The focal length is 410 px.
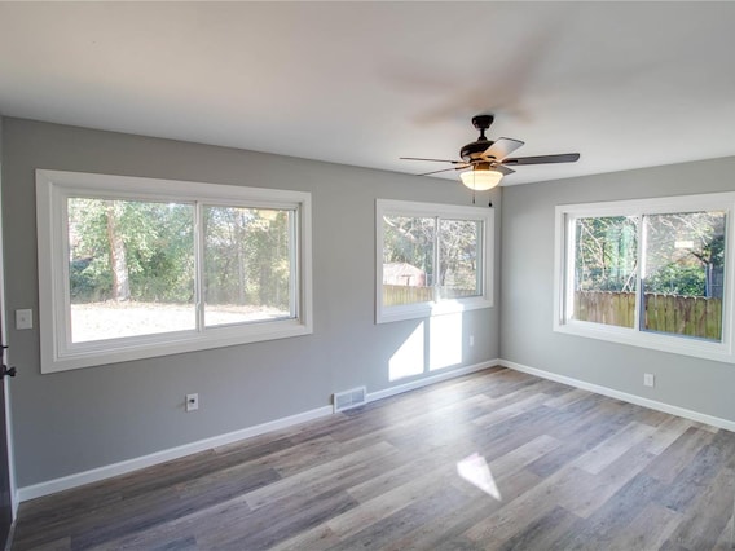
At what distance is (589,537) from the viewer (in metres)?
2.31

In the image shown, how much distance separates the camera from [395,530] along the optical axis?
232 cm

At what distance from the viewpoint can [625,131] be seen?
287 centimetres

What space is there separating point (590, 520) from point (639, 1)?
261 cm

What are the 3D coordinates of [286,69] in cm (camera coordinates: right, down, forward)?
(-37, -95, 185)

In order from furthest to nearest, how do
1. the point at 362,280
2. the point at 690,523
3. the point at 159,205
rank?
1. the point at 362,280
2. the point at 159,205
3. the point at 690,523

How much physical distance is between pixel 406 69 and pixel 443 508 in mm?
2483

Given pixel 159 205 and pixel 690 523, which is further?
pixel 159 205

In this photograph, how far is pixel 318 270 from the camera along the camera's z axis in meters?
3.79

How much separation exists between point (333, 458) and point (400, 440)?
0.62 metres

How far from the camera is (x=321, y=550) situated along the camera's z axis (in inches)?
85.0

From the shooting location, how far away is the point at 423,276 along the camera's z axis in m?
4.77

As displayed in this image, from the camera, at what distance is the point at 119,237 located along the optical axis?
9.36ft

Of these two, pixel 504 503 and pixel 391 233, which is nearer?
pixel 504 503

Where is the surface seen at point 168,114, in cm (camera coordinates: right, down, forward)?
(-121, -98, 243)

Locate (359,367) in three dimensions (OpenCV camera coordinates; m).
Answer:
(-0.09, 0.94, 4.14)

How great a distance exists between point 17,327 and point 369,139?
2.63 meters

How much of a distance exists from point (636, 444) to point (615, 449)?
0.79 ft

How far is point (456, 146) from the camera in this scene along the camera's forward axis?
325 cm

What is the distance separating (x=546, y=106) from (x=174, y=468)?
3453mm

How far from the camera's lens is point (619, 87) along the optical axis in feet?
6.92

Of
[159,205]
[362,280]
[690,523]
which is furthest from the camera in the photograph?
[362,280]
